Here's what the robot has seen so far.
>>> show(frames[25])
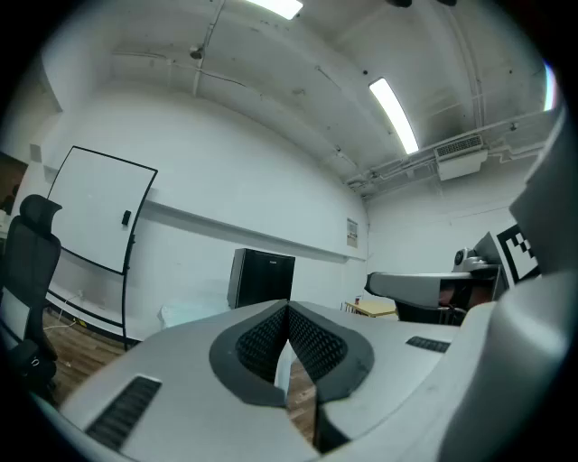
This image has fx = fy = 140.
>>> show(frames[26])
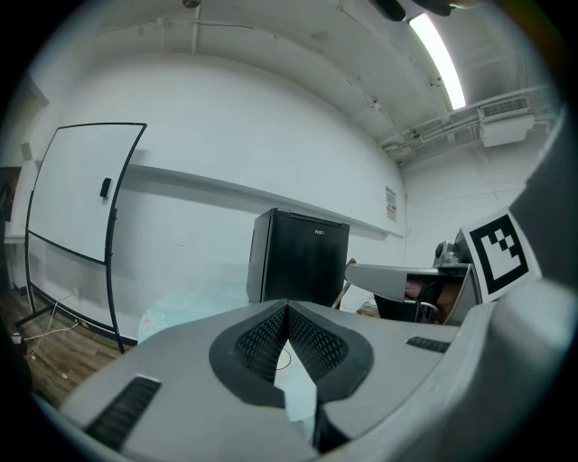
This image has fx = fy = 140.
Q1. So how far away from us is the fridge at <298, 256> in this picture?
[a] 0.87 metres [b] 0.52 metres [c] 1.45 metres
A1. b

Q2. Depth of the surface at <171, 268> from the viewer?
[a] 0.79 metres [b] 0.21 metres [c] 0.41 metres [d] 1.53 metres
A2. a

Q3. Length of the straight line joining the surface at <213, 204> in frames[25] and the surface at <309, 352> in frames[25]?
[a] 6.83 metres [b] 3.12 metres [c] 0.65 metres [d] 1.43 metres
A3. d

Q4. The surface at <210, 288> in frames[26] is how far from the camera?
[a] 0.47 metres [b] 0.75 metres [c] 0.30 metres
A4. b

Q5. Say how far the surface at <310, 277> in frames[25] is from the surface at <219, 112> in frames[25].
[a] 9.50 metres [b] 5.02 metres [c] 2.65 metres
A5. c

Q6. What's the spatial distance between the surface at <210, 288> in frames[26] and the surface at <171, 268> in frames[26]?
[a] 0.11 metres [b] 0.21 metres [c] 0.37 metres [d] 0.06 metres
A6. c

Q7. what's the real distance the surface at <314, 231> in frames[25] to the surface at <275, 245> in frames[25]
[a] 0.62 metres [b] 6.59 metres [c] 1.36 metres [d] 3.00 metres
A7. a

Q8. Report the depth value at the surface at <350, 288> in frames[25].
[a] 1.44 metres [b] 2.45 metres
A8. b

